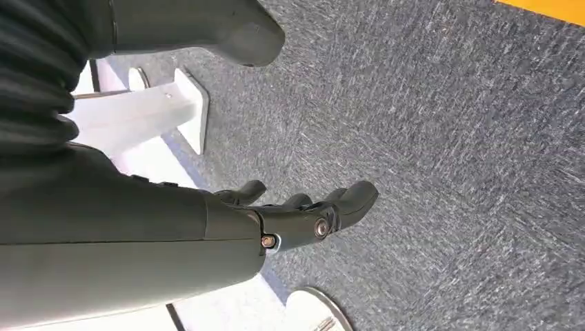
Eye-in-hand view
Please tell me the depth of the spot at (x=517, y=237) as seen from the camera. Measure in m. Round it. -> 0.50 meters
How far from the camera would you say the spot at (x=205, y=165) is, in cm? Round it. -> 131 centimeters
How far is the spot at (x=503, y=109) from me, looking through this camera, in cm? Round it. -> 46 centimeters
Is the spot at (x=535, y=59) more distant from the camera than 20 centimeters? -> yes
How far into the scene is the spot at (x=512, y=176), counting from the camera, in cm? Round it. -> 48 centimeters
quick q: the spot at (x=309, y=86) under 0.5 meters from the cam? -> no
